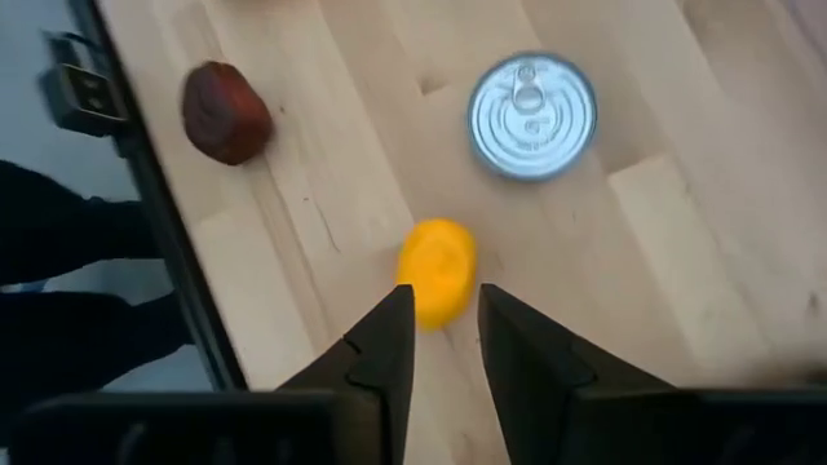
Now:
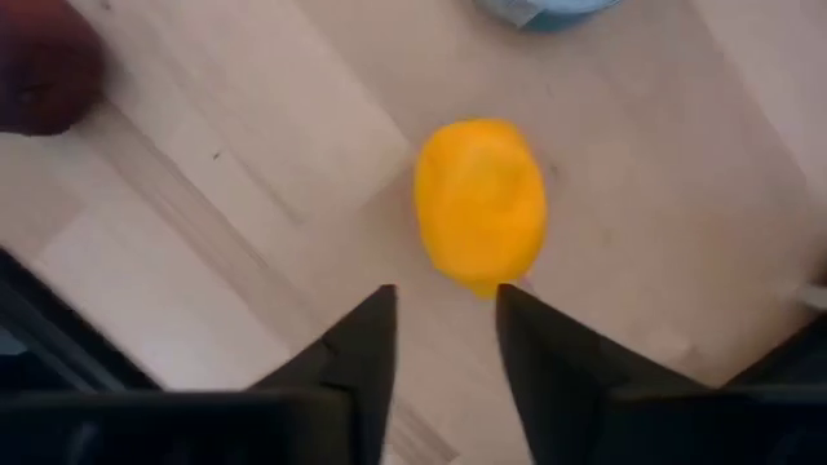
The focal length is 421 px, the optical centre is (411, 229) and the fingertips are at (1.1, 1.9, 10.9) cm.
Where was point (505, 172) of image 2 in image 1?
[447, 252]
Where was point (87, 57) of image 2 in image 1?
[262, 131]
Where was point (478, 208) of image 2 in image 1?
[430, 268]
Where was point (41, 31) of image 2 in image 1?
[249, 118]
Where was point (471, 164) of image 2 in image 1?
[428, 242]
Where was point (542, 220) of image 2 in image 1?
[464, 286]
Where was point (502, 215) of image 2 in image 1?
[439, 275]
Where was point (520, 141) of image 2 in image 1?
[462, 238]
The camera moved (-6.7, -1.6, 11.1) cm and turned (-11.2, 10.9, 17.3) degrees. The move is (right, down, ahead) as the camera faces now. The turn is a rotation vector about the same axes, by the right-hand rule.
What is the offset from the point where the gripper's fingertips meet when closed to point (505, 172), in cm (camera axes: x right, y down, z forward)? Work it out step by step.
In image 1: (447, 252)
Lens distortion: small
Corrected for the turn = (447, 252) rotated by (11.2, -10.9, -17.3) degrees = (360, 171)
Shift in x = 360 - 505 = -145 px
Pixels from centre = 360 - 411 = -51 px
Depth = (focal length * move right - pixels from centre * move ahead) / shift = (421 * (-6.7) - (-51) * 11.1) / (-145) = (-2820.7 - (-566.1)) / (-145) = -2254.6 / (-145) = 15.5 cm
Right of the camera = (x - centre x) * depth / focal length = (505 - 411) * 15.5 / 421 = 3.5 cm
Down from the camera = (y - centre y) * depth / focal length = (172 - 229) * 15.5 / 421 = -2.1 cm
Offset = (right, down, depth) - fingertips = (3.5, -2.1, 15.5) - (1.1, 1.9, 10.9) = (2.4, -4.0, 4.6) cm
Between the fingers? no
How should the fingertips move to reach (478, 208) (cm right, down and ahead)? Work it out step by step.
In image 1: (430, 268)
Lens distortion: small
Corrected for the turn = (430, 268) rotated by (11.2, -10.9, -17.3) degrees = (349, 191)
Shift in x = 349 - 478 = -129 px
Pixels from centre = 349 - 411 = -62 px
Depth = (focal length * move right - pixels from centre * move ahead) / shift = (421 * (-6.7) - (-62) * 11.1) / (-129) = (-2820.7 - (-688.2)) / (-129) = -2132.5 / (-129) = 16.5 cm
Right of the camera = (x - centre x) * depth / focal length = (478 - 411) * 16.5 / 421 = 2.6 cm
Down from the camera = (y - centre y) * depth / focal length = (208 - 229) * 16.5 / 421 = -0.8 cm
Offset = (right, down, depth) - fingertips = (2.6, -0.8, 16.5) - (1.1, 1.9, 10.9) = (1.5, -2.7, 5.6) cm
Between the fingers? no
